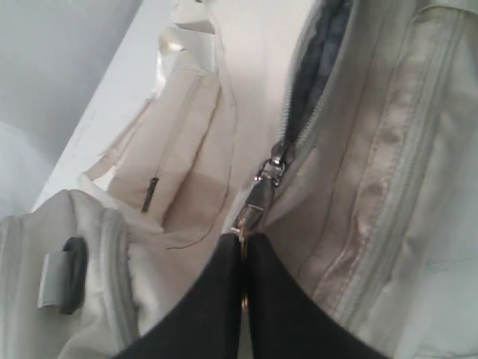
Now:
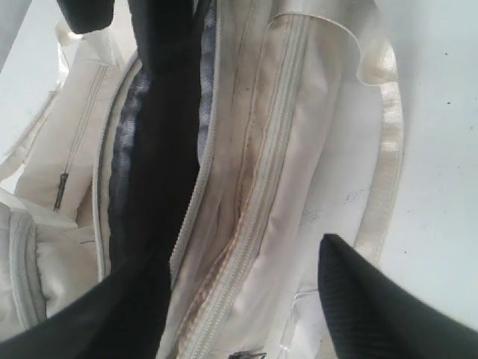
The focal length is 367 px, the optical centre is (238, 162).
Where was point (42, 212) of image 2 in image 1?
[131, 213]
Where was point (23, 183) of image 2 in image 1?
[115, 183]
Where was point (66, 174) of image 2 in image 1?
[156, 179]
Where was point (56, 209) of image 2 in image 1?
[144, 211]
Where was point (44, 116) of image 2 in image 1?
[139, 121]
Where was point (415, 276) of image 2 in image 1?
out of view
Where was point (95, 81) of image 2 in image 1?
[192, 89]
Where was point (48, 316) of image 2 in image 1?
[136, 328]
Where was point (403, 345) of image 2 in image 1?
on the gripper
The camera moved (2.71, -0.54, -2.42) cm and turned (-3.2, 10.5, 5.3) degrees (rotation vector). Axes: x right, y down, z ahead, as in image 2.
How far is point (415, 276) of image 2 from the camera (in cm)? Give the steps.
Match in image 1: out of view, so can't triangulate
Depth by eye ~ 24.9 cm
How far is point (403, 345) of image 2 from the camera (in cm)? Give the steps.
Match in image 1: it moves with the camera, so can't triangulate
Depth by eye ~ 6.2 cm
